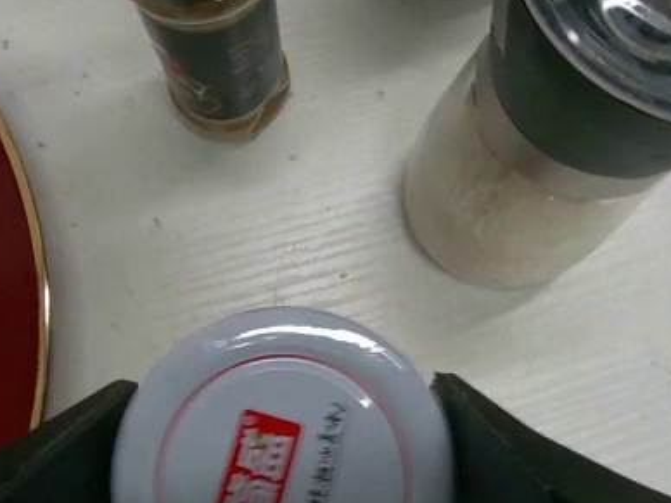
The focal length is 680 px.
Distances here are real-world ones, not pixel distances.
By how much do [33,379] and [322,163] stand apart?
11.6cm

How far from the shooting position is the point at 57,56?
23.9 cm

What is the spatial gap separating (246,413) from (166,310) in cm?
11.5

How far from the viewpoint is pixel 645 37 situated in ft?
0.33

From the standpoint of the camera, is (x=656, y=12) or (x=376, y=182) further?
(x=376, y=182)

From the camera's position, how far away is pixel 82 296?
21.9 centimetres

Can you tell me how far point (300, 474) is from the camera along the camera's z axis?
0.358 ft

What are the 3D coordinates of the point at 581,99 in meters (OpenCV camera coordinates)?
(0.038, -0.023, 0.108)

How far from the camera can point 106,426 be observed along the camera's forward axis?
119mm

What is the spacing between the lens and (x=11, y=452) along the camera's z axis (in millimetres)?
98

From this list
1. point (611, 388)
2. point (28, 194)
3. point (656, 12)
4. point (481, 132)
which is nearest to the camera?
point (656, 12)

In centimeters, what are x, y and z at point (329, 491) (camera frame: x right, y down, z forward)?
(-0.1, 3.9, 10.9)

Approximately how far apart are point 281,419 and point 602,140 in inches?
2.79

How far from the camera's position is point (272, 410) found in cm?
11.2

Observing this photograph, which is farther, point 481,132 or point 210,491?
point 481,132

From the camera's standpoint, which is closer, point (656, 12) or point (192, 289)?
point (656, 12)

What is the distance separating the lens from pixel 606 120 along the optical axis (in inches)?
4.32

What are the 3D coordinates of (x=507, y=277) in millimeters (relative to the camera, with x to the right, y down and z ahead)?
(52, 8, 209)

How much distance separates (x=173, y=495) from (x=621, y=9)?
0.328 ft

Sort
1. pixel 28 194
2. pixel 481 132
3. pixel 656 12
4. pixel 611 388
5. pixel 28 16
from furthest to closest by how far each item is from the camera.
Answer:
1. pixel 28 16
2. pixel 611 388
3. pixel 28 194
4. pixel 481 132
5. pixel 656 12

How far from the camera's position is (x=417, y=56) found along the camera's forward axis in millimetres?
242

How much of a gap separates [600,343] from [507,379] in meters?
0.03
